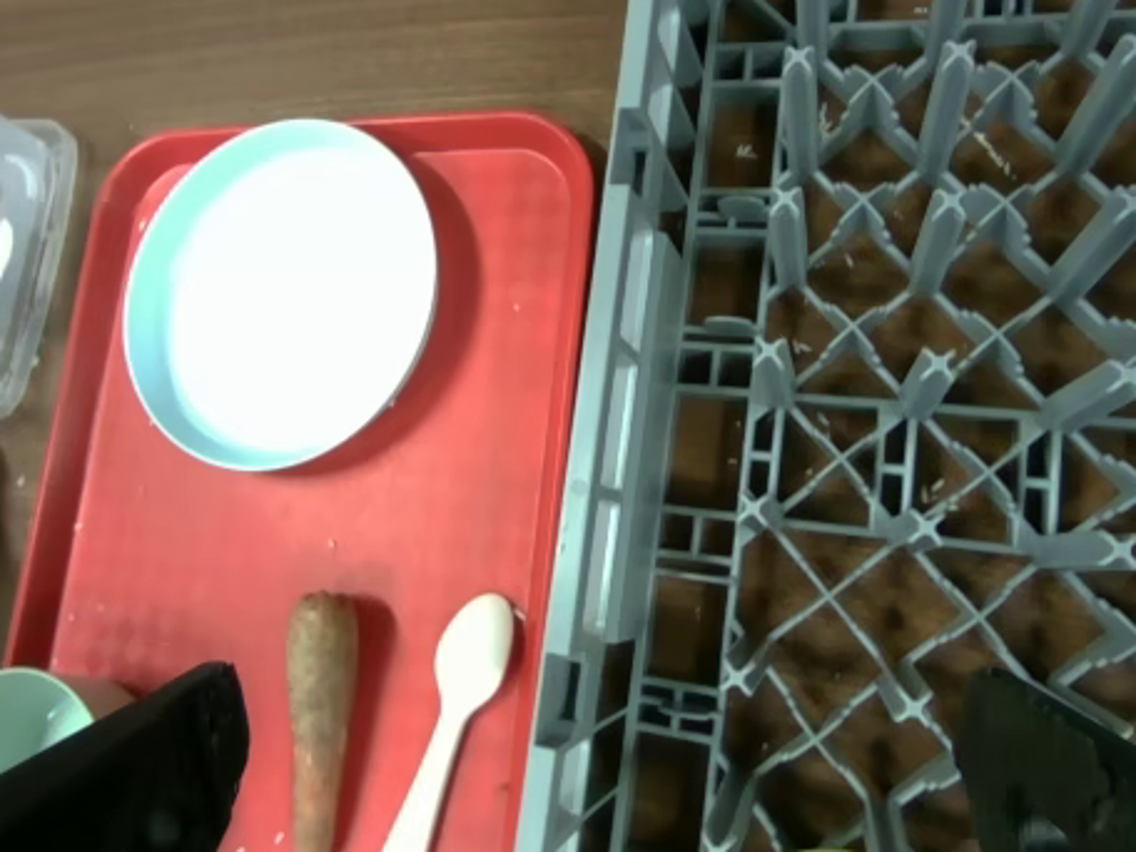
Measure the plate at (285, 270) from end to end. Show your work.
Actual size ≈ 17.9 cm
Endpoints: (279, 123), (279, 467)
Size in pixels = 467 − 123 = 344 px
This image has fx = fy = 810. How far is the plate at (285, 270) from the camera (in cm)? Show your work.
Distance = focal length × actual size ÷ size in pixels = 810 × 17.9 ÷ 344 = 42.1 cm
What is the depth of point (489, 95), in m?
0.416
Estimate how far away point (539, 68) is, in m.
0.411
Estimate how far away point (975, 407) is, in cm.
31.6
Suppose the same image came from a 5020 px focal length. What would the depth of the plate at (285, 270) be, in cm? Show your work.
Distance = focal length × actual size ÷ size in pixels = 5020 × 17.9 ÷ 344 = 261.2 cm
